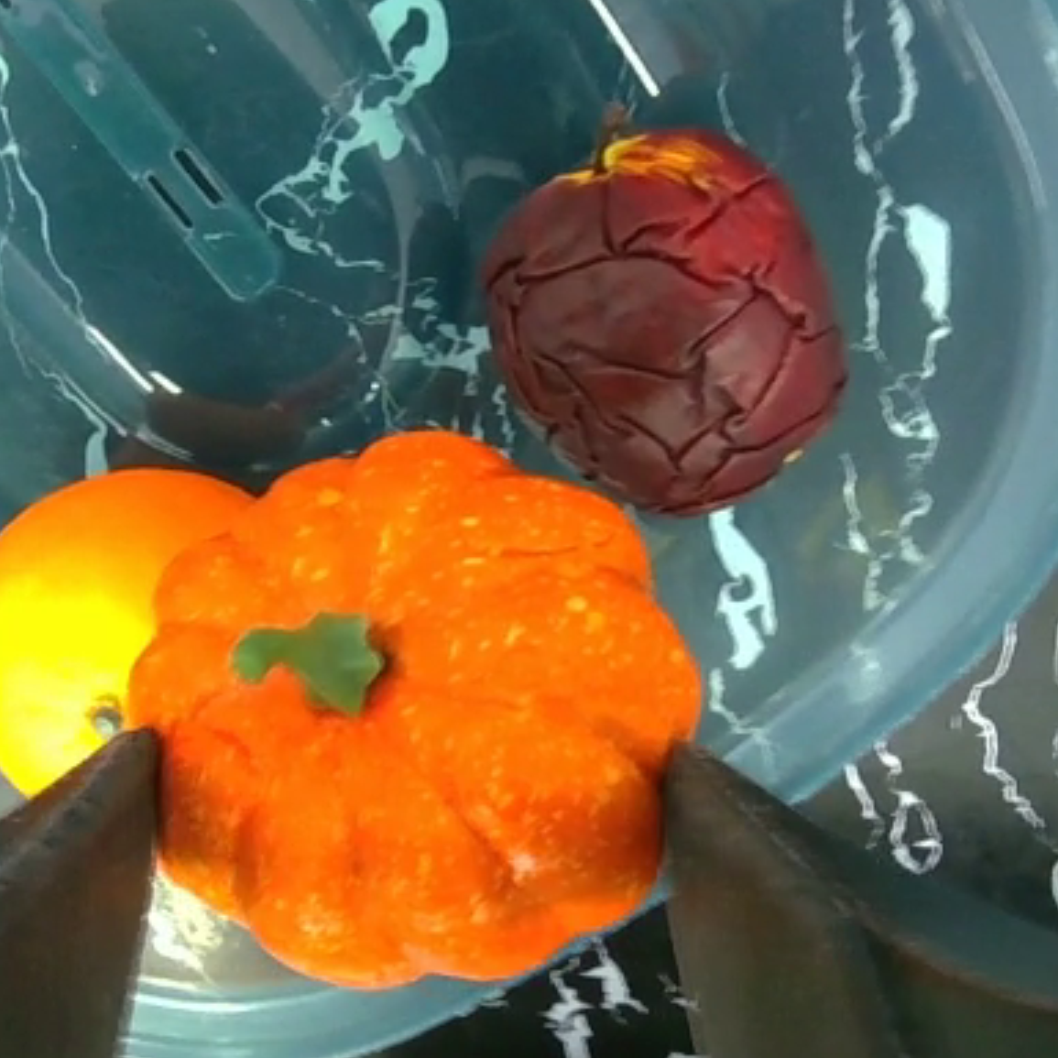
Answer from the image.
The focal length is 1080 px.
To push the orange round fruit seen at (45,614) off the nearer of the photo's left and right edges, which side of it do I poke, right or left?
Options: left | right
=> right
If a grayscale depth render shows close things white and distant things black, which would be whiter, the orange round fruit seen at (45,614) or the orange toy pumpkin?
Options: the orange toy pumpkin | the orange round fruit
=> the orange toy pumpkin
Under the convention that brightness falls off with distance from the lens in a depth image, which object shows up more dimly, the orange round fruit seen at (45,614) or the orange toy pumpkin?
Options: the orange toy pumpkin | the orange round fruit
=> the orange round fruit
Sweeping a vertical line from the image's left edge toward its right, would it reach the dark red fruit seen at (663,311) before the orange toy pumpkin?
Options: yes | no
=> no
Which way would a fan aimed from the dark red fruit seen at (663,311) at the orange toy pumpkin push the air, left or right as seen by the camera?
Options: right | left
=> left
